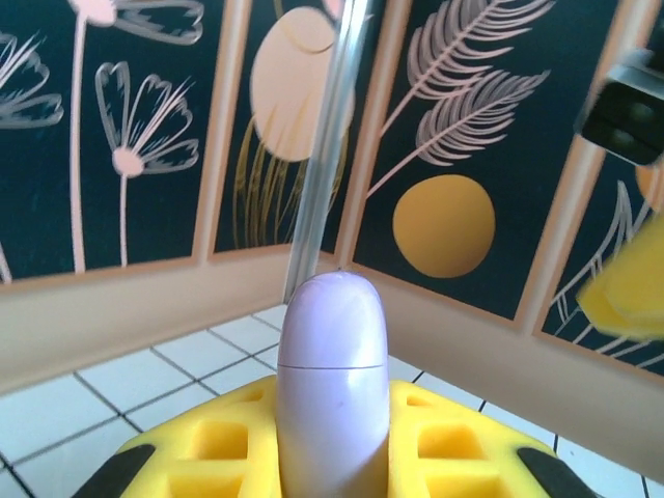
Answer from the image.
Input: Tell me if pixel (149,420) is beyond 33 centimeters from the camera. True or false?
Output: true
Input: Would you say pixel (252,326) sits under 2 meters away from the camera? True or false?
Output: true
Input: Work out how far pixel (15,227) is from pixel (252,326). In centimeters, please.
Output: 36.8 centimeters
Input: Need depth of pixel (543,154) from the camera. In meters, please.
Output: 0.614 meters
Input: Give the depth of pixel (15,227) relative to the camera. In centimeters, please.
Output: 41.4 centimeters
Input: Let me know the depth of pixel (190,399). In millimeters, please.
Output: 477 millimeters
